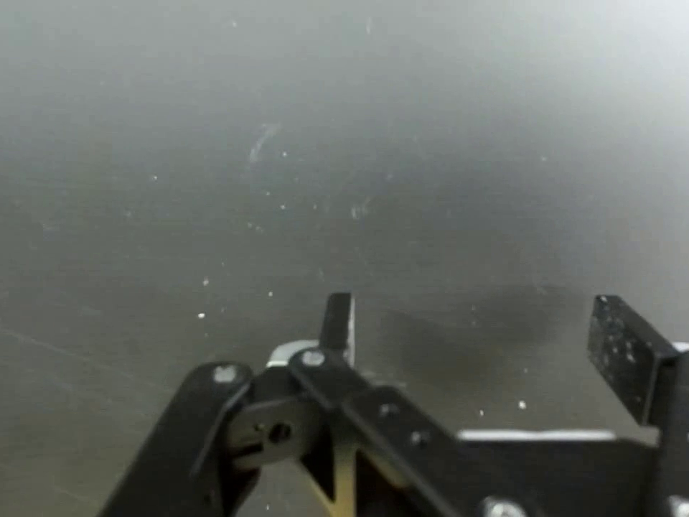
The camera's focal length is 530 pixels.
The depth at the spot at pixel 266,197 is 18 cm.
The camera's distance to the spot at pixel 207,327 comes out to 20 cm.
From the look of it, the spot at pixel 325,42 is 16 cm from the camera.
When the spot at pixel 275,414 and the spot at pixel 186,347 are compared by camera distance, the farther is the spot at pixel 186,347.
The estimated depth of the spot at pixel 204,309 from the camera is 20 cm.
